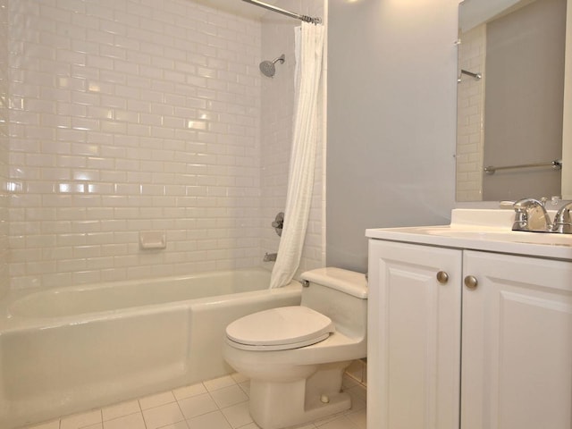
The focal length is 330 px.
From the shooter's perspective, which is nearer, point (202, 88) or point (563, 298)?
point (563, 298)

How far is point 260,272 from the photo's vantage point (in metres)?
2.60

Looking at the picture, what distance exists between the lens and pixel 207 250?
2.59 meters

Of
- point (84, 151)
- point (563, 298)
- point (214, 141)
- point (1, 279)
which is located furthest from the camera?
point (214, 141)

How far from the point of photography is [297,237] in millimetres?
2090

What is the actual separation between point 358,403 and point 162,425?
0.95 metres

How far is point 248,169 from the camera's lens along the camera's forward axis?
2760 mm

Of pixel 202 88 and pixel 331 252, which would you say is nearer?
pixel 331 252

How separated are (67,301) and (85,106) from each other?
1.25m

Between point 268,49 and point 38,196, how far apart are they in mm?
1957

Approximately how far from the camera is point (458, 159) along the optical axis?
4.48 ft

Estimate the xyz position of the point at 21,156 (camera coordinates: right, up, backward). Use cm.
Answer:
(-160, 35, -200)

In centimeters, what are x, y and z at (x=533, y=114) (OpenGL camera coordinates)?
(88, 36, -118)

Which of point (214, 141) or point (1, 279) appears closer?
point (1, 279)

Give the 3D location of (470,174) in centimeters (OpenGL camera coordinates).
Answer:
(74, 16, -133)

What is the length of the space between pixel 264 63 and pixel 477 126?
1693mm

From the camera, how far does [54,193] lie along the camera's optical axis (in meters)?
2.08

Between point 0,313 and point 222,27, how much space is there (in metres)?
2.36

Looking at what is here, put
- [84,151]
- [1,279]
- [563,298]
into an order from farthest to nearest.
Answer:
[84,151], [1,279], [563,298]

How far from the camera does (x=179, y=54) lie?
2.43m

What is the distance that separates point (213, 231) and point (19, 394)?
146 centimetres

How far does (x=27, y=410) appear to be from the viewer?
1.46 meters

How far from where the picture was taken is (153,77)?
235 centimetres
